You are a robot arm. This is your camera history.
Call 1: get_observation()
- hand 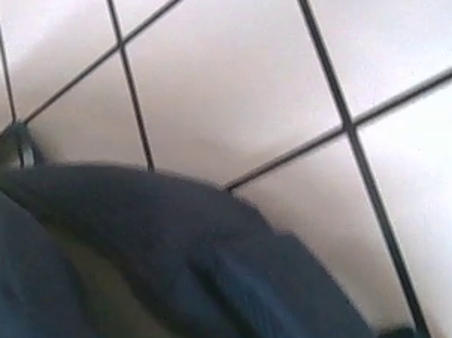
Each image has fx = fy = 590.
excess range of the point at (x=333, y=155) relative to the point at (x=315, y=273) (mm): 37
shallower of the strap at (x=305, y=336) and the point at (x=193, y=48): strap at (x=305, y=336)
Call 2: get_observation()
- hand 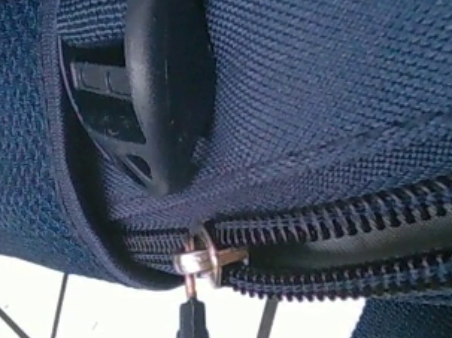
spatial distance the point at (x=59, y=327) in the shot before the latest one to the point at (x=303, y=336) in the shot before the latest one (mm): 74
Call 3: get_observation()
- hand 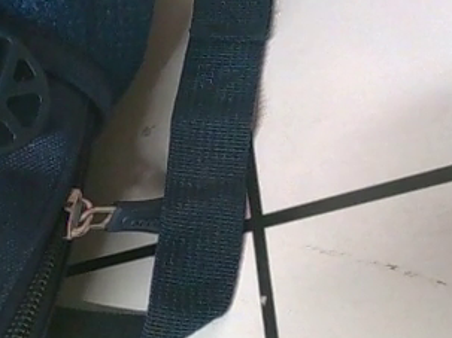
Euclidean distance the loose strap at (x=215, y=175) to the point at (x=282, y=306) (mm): 42
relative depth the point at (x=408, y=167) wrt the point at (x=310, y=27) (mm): -26
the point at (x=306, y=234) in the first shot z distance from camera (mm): 234
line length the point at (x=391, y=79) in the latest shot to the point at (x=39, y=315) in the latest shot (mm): 115
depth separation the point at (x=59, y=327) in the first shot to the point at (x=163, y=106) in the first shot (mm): 120
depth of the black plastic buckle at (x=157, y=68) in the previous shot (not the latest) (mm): 83
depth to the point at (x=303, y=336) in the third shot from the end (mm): 179
